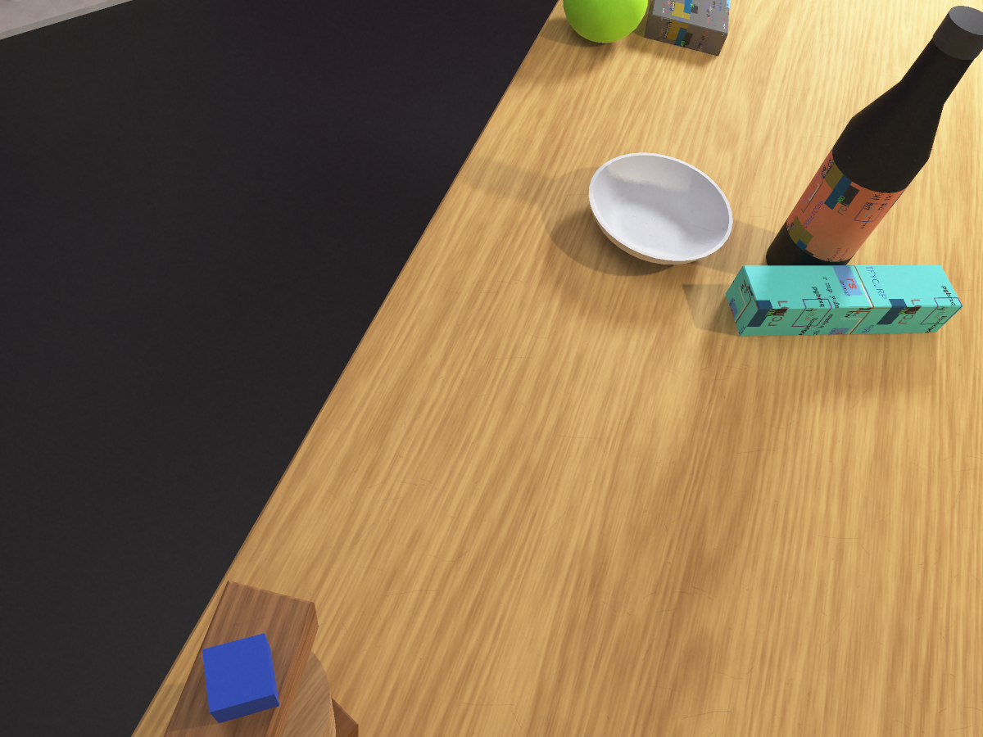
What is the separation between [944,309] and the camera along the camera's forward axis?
62.7 centimetres

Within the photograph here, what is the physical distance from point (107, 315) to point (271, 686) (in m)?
1.569

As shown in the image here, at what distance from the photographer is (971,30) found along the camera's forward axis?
0.478 meters

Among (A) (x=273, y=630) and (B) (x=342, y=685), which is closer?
(A) (x=273, y=630)

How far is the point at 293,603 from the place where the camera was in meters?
0.299

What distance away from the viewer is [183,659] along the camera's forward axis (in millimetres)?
443

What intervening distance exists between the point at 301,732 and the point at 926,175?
751mm

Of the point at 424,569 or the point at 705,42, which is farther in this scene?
the point at 705,42

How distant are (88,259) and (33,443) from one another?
1.456 feet

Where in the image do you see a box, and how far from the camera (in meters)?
[840,300], 0.610 meters

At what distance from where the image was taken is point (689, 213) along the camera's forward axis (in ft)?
2.242

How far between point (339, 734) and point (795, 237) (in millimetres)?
490

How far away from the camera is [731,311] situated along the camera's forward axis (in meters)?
0.636

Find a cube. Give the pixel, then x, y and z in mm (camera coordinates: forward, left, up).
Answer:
(240, 678), at (264, 83, -103)

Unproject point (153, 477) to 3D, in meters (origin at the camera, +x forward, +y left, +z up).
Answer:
(1.465, 0.624, -0.202)

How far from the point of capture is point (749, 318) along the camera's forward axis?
60.8 centimetres

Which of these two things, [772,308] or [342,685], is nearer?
[342,685]

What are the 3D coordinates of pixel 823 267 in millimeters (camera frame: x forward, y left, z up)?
(627, -263, 80)

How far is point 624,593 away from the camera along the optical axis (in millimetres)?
498
